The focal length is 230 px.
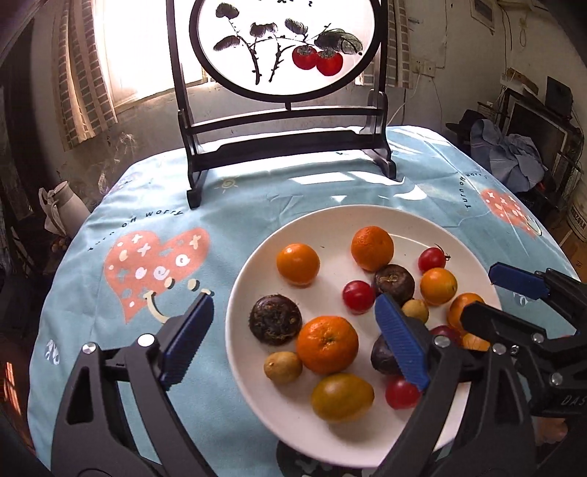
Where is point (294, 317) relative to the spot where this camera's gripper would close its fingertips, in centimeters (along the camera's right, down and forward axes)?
(0.1, 3.2, 3.9)

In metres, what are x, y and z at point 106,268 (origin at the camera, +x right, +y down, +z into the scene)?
(-0.245, 0.047, 0.217)

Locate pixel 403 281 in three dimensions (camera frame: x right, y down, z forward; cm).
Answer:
(9.8, 4.3, 18.1)

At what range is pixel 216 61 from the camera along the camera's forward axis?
10.63 inches

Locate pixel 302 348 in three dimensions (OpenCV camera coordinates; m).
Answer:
(0.006, 0.079, 0.141)

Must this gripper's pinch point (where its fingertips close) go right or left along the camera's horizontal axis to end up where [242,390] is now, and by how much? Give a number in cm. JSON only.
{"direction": "left", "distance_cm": 3.3}

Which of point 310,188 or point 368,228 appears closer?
point 368,228

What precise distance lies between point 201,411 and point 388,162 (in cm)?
43.5

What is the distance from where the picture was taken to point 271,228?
0.28 metres

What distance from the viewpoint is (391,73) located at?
676mm

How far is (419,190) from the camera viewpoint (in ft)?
1.08

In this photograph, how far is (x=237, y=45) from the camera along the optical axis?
0.25m

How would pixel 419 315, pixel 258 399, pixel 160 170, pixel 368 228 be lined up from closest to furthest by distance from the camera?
pixel 258 399 → pixel 419 315 → pixel 368 228 → pixel 160 170

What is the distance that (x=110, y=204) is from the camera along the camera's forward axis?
333mm

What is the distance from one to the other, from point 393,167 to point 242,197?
0.867ft

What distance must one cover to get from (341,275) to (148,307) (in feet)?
0.67

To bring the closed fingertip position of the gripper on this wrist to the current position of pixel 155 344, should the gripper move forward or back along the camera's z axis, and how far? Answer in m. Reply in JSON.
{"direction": "back", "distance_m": 0.066}

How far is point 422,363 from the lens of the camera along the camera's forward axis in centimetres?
6.0

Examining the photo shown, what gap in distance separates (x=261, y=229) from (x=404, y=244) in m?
0.17

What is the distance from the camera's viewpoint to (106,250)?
9.50 inches

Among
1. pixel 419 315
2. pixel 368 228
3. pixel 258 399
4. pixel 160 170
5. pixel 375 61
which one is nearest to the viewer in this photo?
pixel 258 399

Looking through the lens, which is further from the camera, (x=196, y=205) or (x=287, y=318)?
(x=196, y=205)

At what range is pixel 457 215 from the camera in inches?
10.76

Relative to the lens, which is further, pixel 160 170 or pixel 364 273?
pixel 160 170

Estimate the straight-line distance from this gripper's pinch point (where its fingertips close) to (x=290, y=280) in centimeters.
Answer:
6.8

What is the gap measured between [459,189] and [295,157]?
0.32m

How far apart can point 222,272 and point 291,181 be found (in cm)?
18.4
